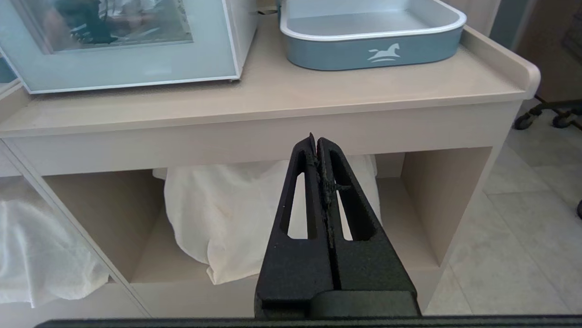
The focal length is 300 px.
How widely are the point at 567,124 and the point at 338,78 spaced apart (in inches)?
76.06

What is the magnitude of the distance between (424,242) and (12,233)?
1066mm

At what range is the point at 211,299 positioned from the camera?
33.35 inches

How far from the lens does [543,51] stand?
5.258 ft

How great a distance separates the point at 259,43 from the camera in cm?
67.7

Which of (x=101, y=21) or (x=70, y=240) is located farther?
(x=70, y=240)

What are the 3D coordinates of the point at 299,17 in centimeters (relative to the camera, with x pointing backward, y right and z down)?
(-77.6, 2.2, -37.8)

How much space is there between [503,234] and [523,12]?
3.988 ft

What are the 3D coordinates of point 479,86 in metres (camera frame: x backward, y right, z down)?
(-0.455, 0.286, -0.117)

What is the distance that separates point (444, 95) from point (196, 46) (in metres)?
0.388

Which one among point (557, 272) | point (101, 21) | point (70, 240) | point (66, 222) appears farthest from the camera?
point (557, 272)

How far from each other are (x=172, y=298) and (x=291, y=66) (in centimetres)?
70.4

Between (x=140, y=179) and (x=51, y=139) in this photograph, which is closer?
(x=51, y=139)

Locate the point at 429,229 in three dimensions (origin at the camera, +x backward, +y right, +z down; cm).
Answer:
(-80.6, 37.2, 17.4)

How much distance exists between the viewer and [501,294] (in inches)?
42.48

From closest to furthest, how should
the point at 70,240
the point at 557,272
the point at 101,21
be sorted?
the point at 101,21 < the point at 70,240 < the point at 557,272

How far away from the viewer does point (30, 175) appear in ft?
1.787

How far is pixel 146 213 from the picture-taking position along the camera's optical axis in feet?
2.967

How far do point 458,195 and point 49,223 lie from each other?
3.240 feet

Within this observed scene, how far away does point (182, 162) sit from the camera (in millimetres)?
521

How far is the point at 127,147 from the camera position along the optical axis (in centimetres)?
49.5

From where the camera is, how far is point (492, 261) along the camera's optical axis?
1.171 m

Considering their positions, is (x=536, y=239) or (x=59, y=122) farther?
(x=536, y=239)
